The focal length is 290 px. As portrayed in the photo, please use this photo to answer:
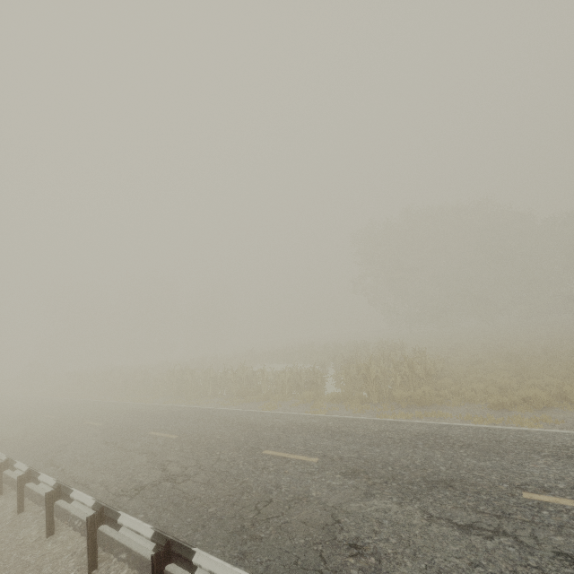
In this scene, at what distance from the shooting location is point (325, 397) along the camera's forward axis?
13836 mm

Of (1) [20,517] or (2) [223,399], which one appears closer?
(1) [20,517]

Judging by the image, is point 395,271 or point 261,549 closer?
point 261,549

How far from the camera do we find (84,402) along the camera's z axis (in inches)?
835

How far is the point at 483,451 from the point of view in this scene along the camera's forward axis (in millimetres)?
6668

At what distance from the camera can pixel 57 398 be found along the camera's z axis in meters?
25.1

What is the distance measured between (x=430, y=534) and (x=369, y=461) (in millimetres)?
2473

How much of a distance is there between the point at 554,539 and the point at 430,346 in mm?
23790

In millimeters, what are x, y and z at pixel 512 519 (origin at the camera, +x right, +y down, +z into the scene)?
(3521, 3633, 4480)

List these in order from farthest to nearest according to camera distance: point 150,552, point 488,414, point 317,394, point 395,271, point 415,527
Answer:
point 395,271 → point 317,394 → point 488,414 → point 150,552 → point 415,527

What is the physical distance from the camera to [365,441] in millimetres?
8008

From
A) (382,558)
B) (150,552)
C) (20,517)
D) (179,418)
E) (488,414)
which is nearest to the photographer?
(382,558)

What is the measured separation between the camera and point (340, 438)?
27.8 ft

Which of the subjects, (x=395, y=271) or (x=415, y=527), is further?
(x=395, y=271)

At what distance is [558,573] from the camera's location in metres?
3.55

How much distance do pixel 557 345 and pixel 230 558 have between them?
2285 centimetres

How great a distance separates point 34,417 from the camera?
1753cm

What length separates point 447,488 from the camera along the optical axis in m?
5.45

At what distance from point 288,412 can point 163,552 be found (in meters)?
9.04

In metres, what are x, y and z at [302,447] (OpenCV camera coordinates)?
(0.44, 4.55, 8.11)
